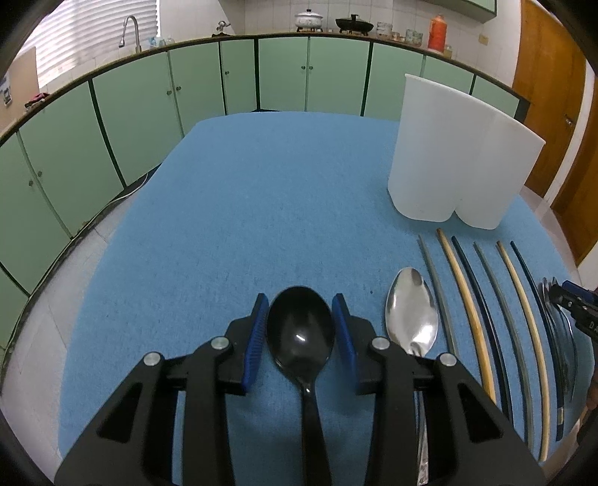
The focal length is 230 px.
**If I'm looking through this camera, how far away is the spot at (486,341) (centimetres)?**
11.7

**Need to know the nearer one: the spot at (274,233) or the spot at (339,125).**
spot at (274,233)

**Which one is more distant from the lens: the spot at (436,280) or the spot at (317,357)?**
spot at (436,280)

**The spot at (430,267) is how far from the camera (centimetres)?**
15.8

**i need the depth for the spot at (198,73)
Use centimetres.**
105.6

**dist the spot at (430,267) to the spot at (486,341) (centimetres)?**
7.6

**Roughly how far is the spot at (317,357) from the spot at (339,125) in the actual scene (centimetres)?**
35.2

